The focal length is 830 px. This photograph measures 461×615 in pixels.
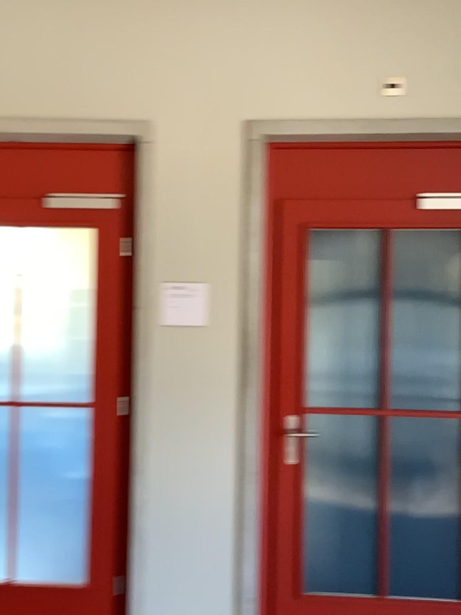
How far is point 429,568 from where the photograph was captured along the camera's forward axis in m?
3.87

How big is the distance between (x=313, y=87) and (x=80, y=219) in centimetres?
129

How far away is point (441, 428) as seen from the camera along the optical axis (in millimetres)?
3858

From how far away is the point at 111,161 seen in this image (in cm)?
408

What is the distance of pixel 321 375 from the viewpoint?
396 centimetres

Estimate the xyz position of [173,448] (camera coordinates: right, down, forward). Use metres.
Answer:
(-0.27, 0.68, 3.98)

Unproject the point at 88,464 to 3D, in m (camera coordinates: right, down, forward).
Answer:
(-0.69, 0.76, 4.06)

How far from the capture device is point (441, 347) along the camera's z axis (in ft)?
12.7

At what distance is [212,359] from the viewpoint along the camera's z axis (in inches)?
155

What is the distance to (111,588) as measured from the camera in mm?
4054

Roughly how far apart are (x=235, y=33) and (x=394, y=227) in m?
1.19

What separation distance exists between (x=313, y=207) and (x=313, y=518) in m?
1.48

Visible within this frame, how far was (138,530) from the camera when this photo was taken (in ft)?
13.2

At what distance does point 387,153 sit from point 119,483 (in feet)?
6.71

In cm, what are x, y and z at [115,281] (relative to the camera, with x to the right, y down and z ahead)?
(-56, -13, 407)

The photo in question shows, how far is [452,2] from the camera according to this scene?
385 centimetres
